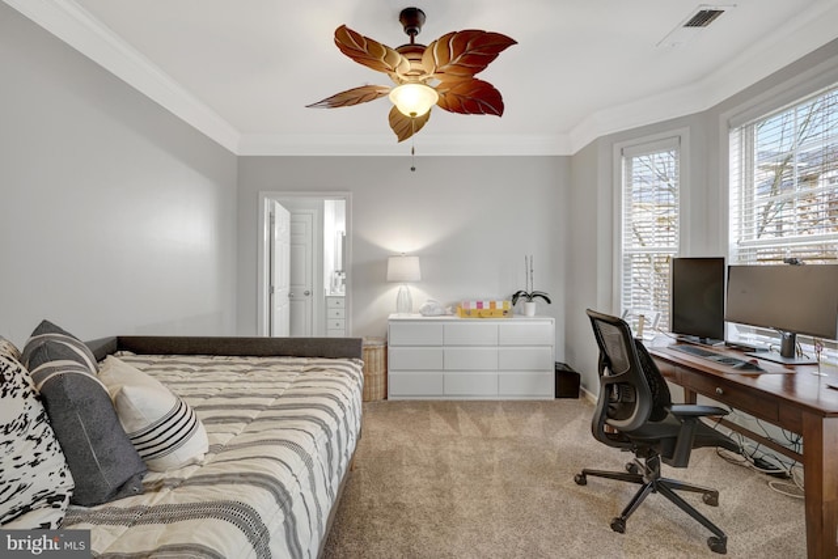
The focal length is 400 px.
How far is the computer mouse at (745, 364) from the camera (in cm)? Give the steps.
Edge pixels: (731, 366), (761, 367)
Actual size ≈ 14.7 cm
Apparent size = √((761 - 731)² + (367 - 366)²) = 30 px
Depth = focal length · actual size / apparent size = 400 · 14.7 / 30 = 196.0 cm
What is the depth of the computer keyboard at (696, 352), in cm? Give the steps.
Edge pixels: (673, 346), (716, 356)
Actual size ≈ 26.7 cm
Apparent size = √((716 - 673)² + (356 - 346)²) = 44 px
Depth = focal length · actual size / apparent size = 400 · 26.7 / 44 = 242.7 cm
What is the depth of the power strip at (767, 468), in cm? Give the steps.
Edge pixels: (751, 457), (789, 477)
Actual size ≈ 25.7 cm
Apparent size = √((789 - 751)² + (477 - 457)²) = 43 px
Depth = focal length · actual size / apparent size = 400 · 25.7 / 43 = 239.1 cm
